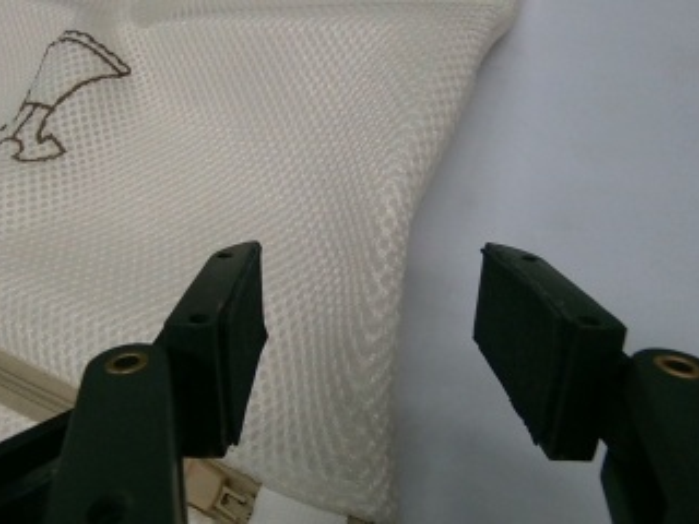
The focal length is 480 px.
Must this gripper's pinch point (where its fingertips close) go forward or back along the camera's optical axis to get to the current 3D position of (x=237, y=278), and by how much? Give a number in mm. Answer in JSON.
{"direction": "back", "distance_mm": 28}

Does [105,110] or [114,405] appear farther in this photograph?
[105,110]

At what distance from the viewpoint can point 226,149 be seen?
0.665 feet

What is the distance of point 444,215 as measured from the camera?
7.00 inches

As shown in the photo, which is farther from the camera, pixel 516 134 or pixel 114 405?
pixel 516 134

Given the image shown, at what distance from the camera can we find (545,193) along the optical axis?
180mm

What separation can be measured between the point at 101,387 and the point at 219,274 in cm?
3.0

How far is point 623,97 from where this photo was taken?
203 millimetres

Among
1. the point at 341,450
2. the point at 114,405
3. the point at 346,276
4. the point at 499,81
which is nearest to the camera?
the point at 114,405

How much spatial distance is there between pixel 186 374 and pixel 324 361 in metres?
0.064

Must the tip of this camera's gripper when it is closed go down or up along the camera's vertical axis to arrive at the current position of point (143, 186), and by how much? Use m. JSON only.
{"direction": "up", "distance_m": 0.038}

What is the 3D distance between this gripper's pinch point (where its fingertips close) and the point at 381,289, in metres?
0.022

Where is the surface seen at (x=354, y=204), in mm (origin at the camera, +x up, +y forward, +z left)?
(21, 174, -2)

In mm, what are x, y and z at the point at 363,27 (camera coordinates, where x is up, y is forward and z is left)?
(106, 215, -6)

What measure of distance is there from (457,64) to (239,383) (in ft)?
0.515

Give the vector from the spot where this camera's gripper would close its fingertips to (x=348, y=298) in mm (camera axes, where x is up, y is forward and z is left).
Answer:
(-5, 36, 4)

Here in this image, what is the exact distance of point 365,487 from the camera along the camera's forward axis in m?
0.097

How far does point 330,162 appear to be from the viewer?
19.3 cm

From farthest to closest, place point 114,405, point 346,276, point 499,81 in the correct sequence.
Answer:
point 499,81, point 346,276, point 114,405

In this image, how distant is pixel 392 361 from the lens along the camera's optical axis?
0.134 meters

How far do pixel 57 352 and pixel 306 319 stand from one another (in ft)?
0.278

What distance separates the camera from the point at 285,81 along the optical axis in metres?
0.218

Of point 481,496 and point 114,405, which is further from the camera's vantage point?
point 481,496

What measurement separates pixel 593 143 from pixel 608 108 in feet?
0.071

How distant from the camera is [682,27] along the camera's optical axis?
22.3 centimetres

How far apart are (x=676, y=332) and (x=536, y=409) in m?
0.098

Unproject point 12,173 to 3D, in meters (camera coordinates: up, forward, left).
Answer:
(0.039, 0.201, 0.149)
